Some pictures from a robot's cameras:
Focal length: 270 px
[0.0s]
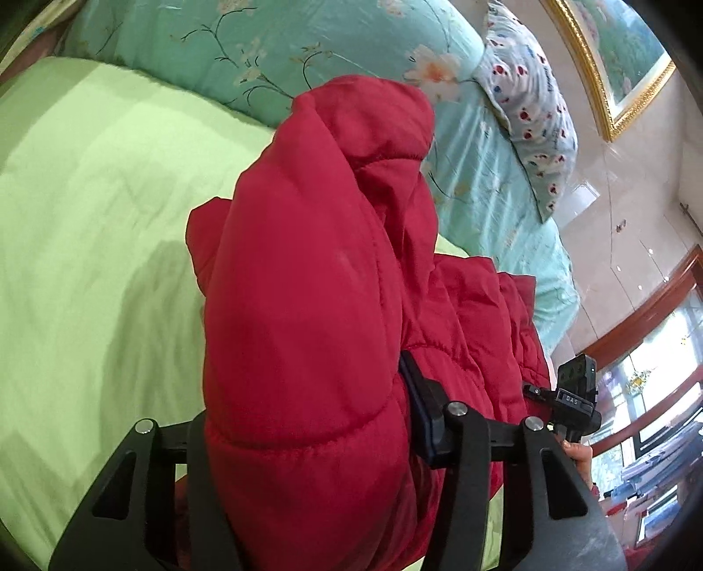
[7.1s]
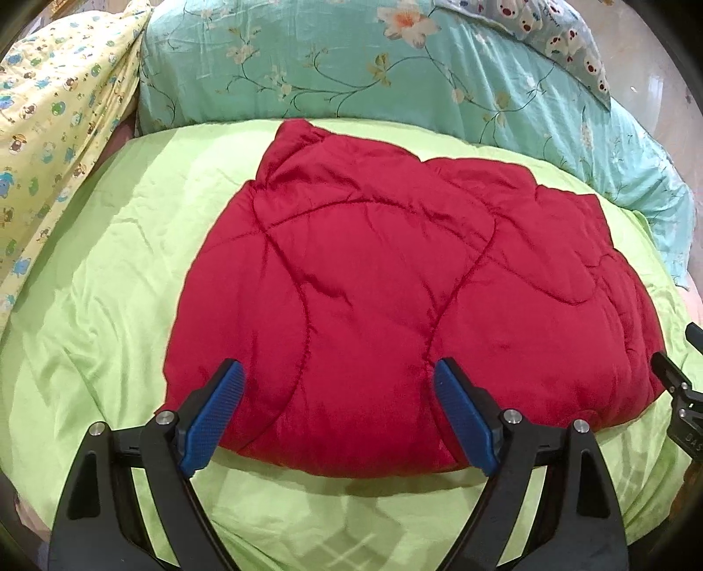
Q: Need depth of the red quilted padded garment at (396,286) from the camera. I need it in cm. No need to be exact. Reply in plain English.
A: The red quilted padded garment at (396,286) sits about 14 centimeters away.
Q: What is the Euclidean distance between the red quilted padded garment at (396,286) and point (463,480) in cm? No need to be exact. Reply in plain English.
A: About 15 centimeters, straight-line.
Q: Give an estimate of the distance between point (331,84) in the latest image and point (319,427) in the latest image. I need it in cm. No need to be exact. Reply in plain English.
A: roughly 52 centimeters
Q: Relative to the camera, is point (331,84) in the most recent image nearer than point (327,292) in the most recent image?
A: No.
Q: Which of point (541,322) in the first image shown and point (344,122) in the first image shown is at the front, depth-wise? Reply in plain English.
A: Going with point (344,122) in the first image shown.
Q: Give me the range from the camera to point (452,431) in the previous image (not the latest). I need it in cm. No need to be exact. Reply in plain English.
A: 7 centimeters.
